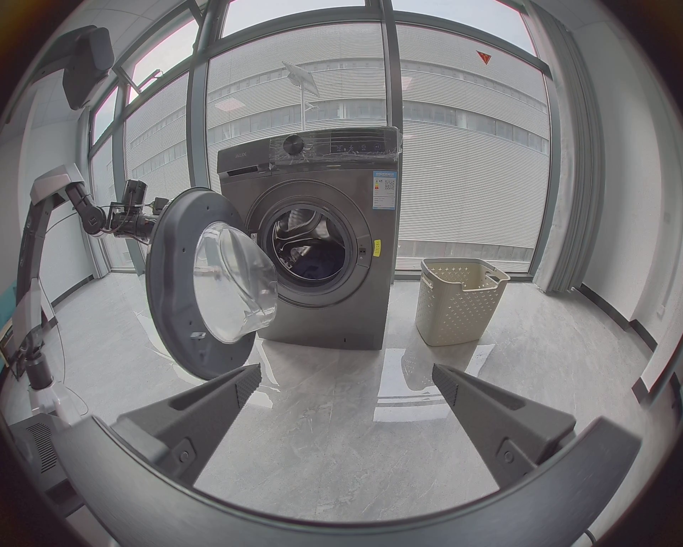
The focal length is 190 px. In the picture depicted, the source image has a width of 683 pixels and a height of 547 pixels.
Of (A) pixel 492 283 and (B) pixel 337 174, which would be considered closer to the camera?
(B) pixel 337 174

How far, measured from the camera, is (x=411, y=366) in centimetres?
69.1

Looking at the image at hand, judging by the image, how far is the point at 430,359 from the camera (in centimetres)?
71.2

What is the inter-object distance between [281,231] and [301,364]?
0.55m

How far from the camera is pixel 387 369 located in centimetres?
68.8

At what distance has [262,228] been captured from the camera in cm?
59.0

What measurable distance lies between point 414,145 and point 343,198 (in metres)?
0.89

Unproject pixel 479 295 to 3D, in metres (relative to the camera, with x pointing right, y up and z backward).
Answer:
(0.557, -0.092, -0.639)

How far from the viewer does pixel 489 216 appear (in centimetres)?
115.4

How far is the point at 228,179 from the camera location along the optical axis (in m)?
0.52

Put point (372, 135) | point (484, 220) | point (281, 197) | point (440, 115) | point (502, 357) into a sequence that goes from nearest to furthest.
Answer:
point (372, 135), point (281, 197), point (502, 357), point (440, 115), point (484, 220)

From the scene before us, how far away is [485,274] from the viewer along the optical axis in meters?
0.80

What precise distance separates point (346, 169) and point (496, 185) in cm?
131.3

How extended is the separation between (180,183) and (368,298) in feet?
6.18

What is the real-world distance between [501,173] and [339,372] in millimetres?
1668

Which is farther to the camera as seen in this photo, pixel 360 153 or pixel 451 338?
pixel 451 338

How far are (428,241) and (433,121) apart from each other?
83.7 cm

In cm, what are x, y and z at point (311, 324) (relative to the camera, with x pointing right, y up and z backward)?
(-12.7, -21.6, -74.5)

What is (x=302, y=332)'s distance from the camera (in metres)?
0.77

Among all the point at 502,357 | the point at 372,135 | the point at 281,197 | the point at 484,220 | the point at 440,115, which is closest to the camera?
the point at 372,135

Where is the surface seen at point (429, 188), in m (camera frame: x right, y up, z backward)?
(0.591, 0.567, -1.120)

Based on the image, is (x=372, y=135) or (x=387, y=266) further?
(x=387, y=266)

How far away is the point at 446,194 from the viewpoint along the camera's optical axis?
1124 mm
